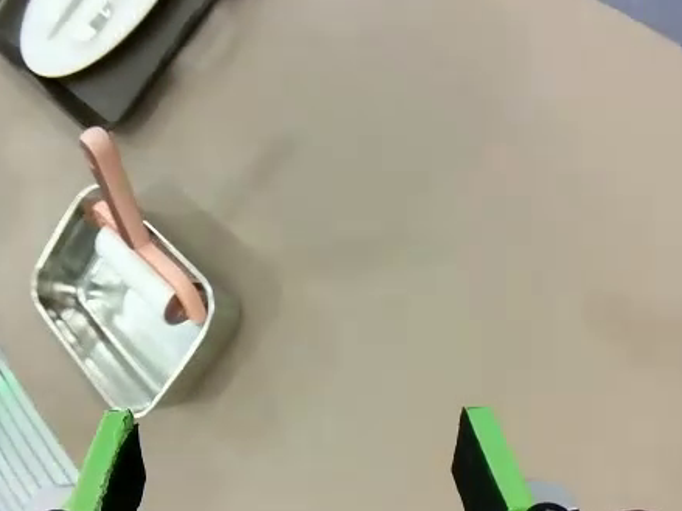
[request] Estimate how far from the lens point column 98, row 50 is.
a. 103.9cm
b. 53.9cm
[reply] b. 53.9cm
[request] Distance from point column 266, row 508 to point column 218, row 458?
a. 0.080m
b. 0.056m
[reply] b. 0.056m
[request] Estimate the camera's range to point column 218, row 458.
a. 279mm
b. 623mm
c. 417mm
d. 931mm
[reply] c. 417mm
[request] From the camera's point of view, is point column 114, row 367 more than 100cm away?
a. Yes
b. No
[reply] b. No
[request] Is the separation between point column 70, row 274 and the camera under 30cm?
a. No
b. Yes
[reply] a. No
